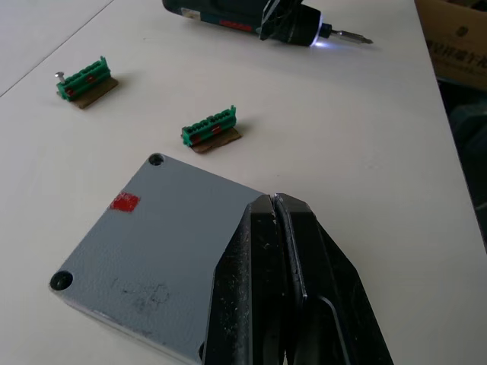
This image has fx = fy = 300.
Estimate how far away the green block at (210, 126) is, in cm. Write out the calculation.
Physical size ~ 4.6 cm
Endpoints: (182, 139), (235, 115)
Size in the image = sqrt((235 - 182)**2 + (139 - 115)**2) = 58 px
Depth = focal length * physical size / size in the image = 300 * 4.6 / 58 = 23.8 cm
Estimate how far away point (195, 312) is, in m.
0.11
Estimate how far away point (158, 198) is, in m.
0.14
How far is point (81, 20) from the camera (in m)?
0.32
